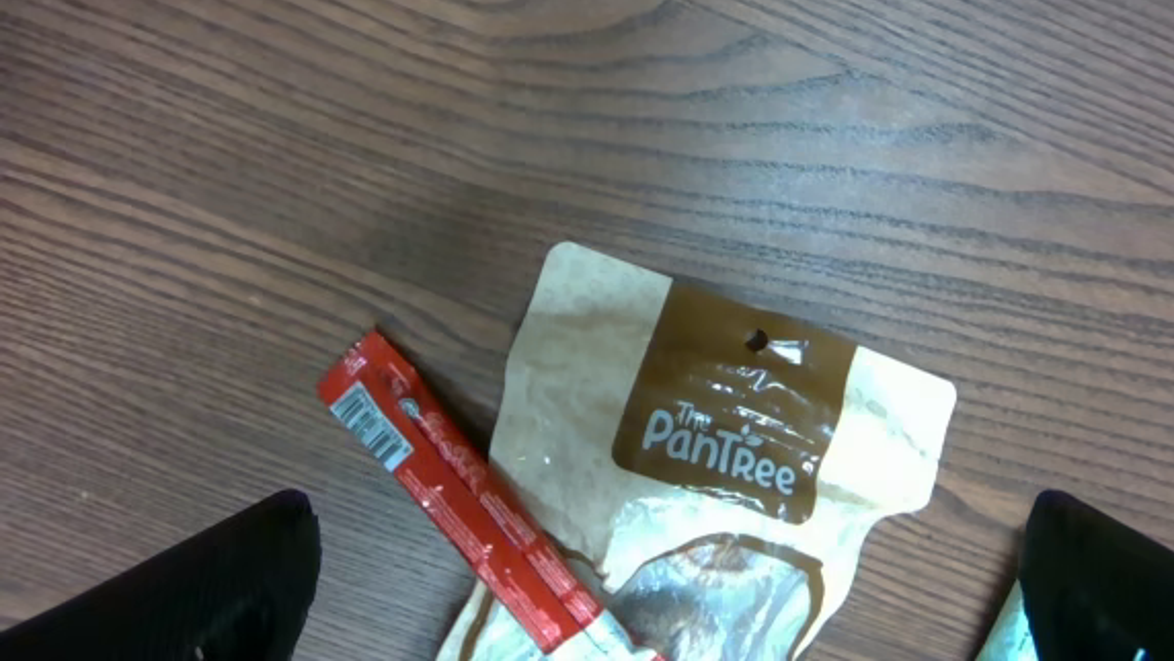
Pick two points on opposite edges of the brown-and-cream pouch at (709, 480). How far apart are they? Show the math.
Real size ≈ 13.4 cm
Edges: (502, 410), (865, 534)
Size in the image = sqrt((865 - 502)^2 + (534 - 410)^2) = 384 px
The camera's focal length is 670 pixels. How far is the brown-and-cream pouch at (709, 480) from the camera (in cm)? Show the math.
Depth = focal length * real size / size in the image = 670 * 13.4 / 384 = 23.4 cm
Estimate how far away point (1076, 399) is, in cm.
24.5
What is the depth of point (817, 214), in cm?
23.2
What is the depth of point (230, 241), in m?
0.229
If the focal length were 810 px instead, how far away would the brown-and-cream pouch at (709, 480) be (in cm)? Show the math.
Depth = focal length * real size / size in the image = 810 * 13.4 / 384 = 28.3 cm
